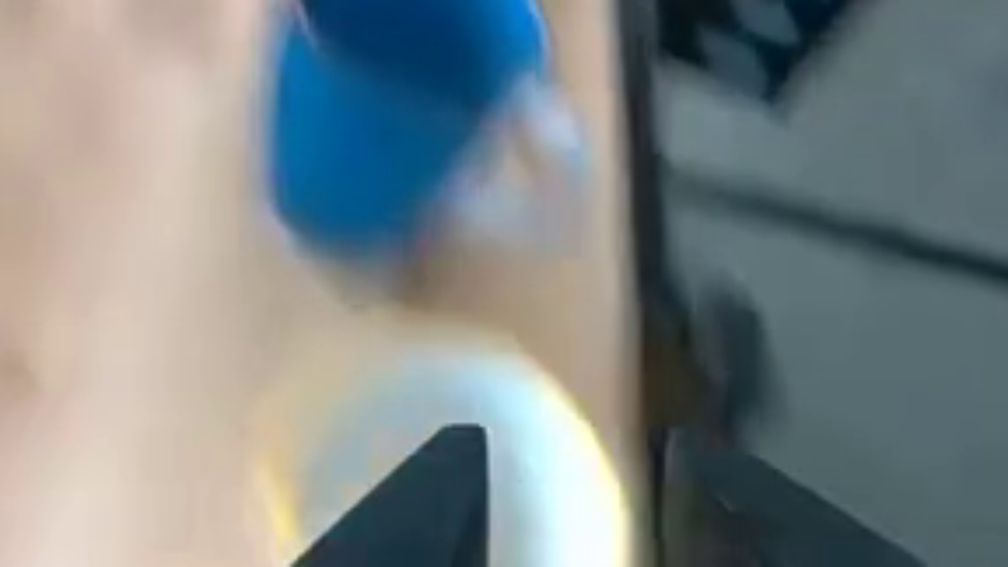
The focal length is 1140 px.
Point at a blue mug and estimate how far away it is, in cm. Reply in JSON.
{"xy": [414, 47], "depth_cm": 40.4}
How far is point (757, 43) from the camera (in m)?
0.799
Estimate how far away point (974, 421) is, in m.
1.710
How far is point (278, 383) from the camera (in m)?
0.387
